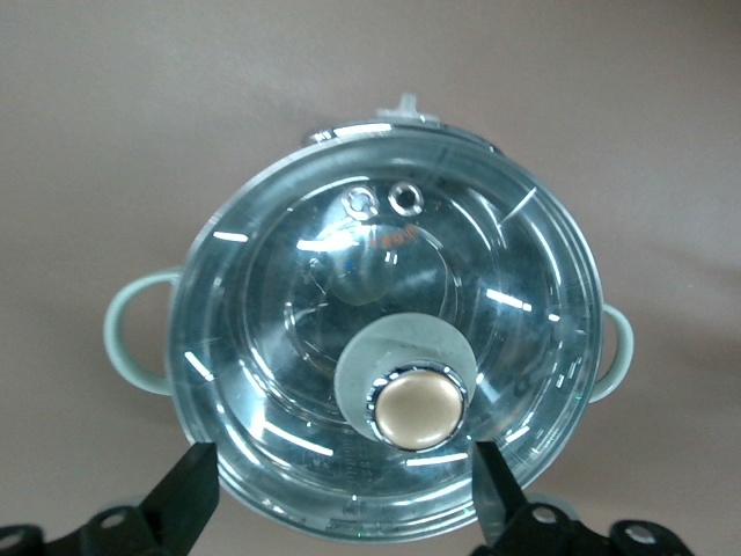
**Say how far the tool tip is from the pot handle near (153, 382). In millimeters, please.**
Approx. 142 millimeters.

